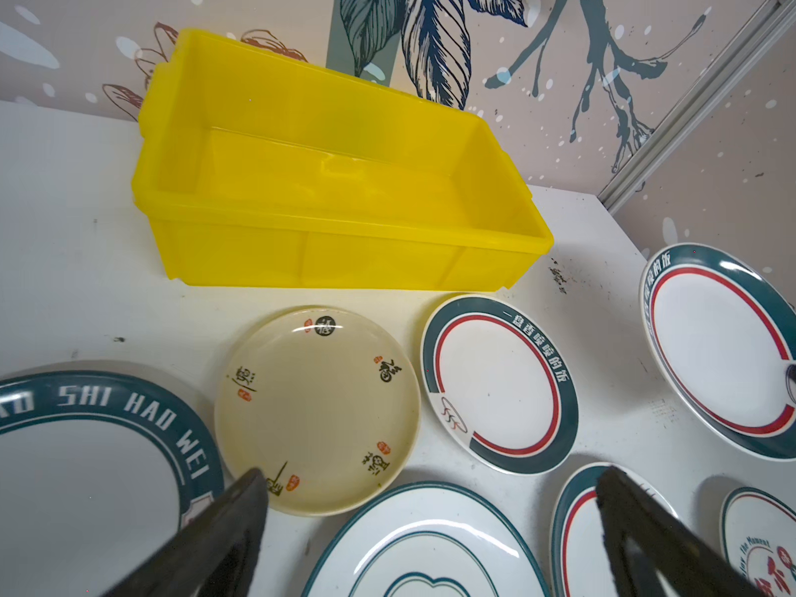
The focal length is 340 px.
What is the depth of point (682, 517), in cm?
34.5
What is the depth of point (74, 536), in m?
0.179
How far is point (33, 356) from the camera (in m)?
0.219
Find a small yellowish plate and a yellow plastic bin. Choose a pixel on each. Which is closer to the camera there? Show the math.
Small yellowish plate: pixel (317, 408), depth ≈ 26.7 cm
Yellow plastic bin: pixel (337, 175), depth ≈ 43.6 cm
Compare the depths: 26.7 < 43.6
Answer: small yellowish plate
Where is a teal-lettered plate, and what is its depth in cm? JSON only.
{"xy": [58, 465], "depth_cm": 19.1}
